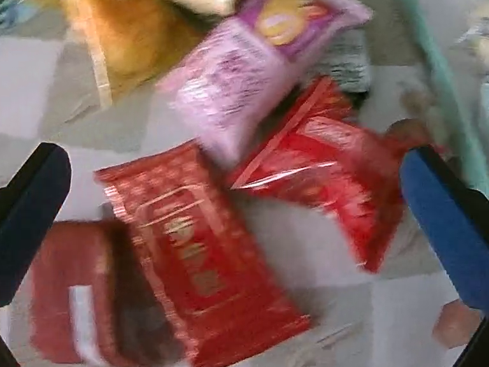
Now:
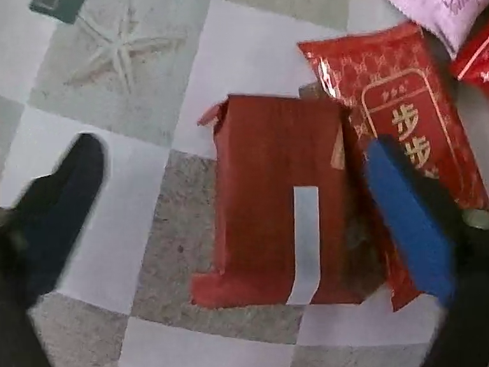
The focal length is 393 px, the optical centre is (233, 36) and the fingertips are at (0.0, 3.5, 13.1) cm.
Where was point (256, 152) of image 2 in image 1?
[45, 264]
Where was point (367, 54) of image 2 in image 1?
[146, 176]
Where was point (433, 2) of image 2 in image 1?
[205, 122]
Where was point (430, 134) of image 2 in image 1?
[207, 239]
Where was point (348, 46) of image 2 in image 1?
[131, 171]
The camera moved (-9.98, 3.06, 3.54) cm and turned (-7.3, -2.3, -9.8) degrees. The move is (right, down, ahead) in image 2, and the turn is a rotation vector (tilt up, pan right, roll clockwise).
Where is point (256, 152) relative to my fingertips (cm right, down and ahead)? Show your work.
Match in image 1: (45, 264)
Lens distortion: too large to triangulate
Depth by eye ≈ 11.9 cm
Right of the camera ≈ 0.7 cm
Down from the camera ≈ 3.7 cm
Offset = (right, down, depth) - fingertips = (0.7, 3.7, 11.9) - (0.0, 3.5, 13.1) = (0.7, 0.2, -1.2) cm
Between the fingers? yes
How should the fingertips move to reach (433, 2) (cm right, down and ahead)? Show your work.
Match in image 1: (205, 122)
Lens distortion: too large to triangulate
Depth by eye ≈ 15.9 cm
Right of the camera ≈ 8.9 cm
Down from the camera ≈ -1.5 cm
Offset = (right, down, depth) - fingertips = (8.9, -1.5, 15.9) - (0.0, 3.5, 13.1) = (8.9, -5.0, 2.8) cm
Between the fingers? no
